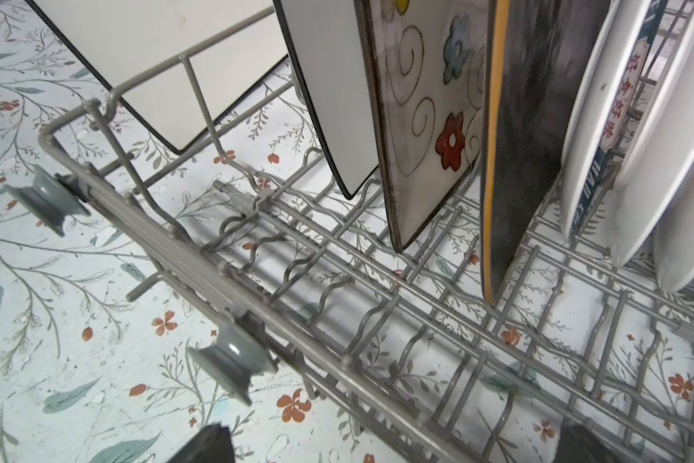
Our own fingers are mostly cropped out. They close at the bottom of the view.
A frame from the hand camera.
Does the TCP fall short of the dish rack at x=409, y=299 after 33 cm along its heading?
No.
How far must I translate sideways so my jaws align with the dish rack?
Right by 1.1 cm.
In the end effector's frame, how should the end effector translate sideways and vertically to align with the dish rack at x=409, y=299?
Right by 1.1 cm, down by 6.3 cm.
